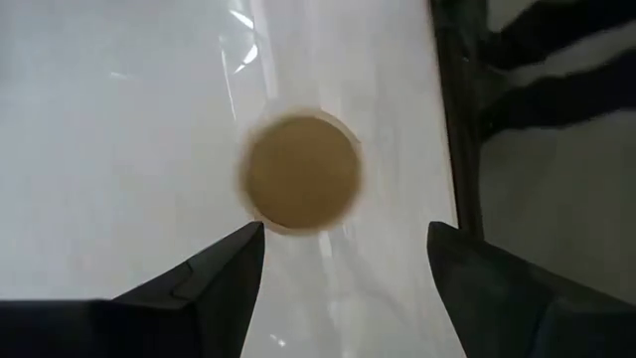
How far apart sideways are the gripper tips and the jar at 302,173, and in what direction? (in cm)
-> 1.8 cm left.
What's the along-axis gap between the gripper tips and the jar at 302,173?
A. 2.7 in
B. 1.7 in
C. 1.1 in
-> B.
